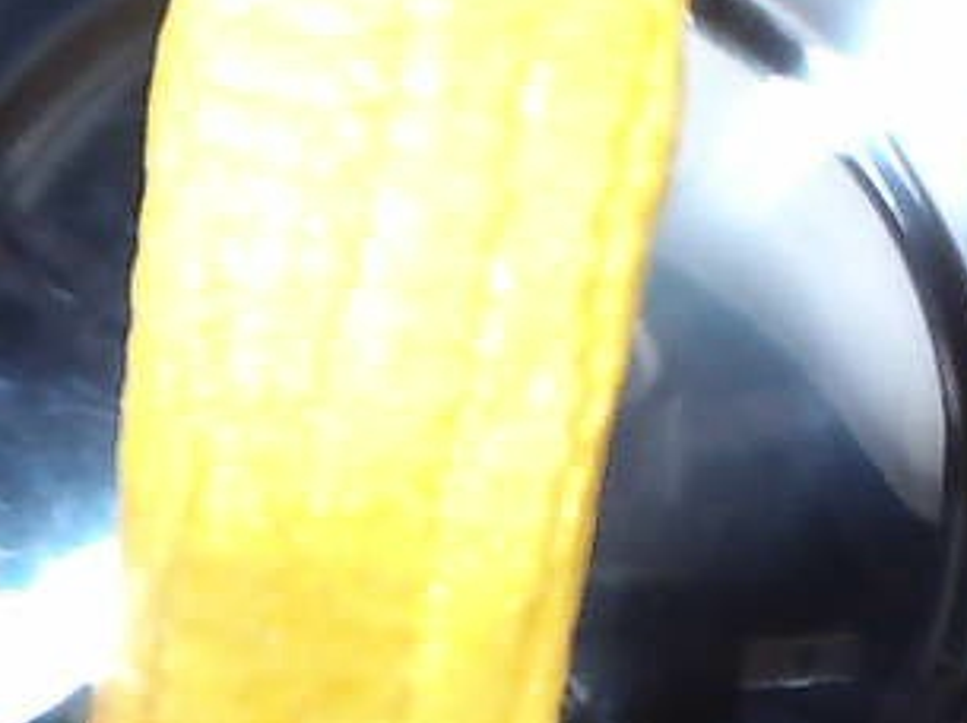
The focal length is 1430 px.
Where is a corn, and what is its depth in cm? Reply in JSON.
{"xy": [382, 445], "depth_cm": 9.5}
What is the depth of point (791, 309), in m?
0.186
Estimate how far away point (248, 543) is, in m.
0.096
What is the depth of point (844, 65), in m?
0.168
